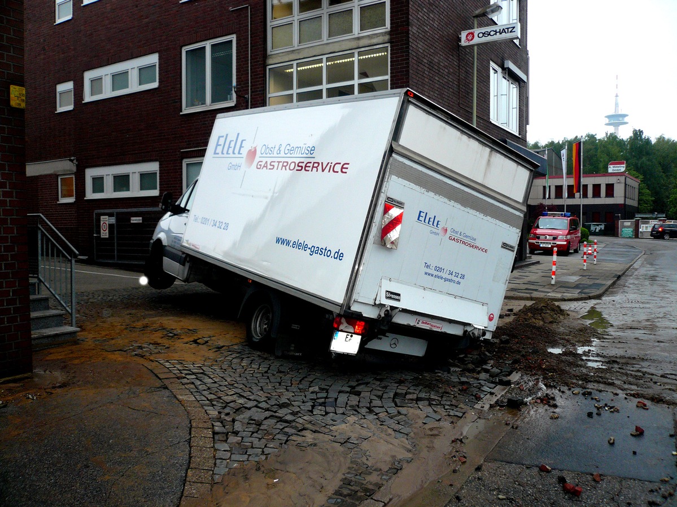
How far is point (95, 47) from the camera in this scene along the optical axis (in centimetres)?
1954

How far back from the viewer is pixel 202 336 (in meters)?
8.20

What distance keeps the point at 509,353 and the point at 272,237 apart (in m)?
3.67

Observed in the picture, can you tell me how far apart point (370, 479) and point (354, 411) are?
1374mm

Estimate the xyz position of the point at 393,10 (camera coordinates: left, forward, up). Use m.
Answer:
(-1.36, 13.75, 6.00)

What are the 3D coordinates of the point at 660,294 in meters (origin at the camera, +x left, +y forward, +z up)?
(-8.23, 14.23, -1.05)

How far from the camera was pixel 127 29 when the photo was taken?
18.7m

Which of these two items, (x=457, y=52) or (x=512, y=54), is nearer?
(x=457, y=52)

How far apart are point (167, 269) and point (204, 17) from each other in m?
10.1

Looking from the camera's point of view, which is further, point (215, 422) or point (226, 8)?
point (226, 8)

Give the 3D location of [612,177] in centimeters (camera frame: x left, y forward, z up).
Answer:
(-3570, 7254, 991)

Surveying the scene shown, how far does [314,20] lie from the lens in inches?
599

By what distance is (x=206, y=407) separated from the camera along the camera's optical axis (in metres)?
5.29

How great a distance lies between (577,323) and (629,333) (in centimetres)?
112

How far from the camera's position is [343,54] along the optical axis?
14.7m

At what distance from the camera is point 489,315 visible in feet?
21.8

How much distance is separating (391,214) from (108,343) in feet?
14.4

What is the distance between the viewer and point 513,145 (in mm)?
19309

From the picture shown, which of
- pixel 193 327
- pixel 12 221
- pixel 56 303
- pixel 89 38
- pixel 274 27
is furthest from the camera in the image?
pixel 89 38

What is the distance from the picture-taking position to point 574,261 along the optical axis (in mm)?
24682

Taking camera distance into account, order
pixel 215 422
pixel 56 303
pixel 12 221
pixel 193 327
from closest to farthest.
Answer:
pixel 215 422
pixel 12 221
pixel 193 327
pixel 56 303

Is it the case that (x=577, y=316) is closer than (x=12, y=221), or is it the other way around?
(x=12, y=221)

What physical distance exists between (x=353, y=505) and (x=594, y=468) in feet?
6.32
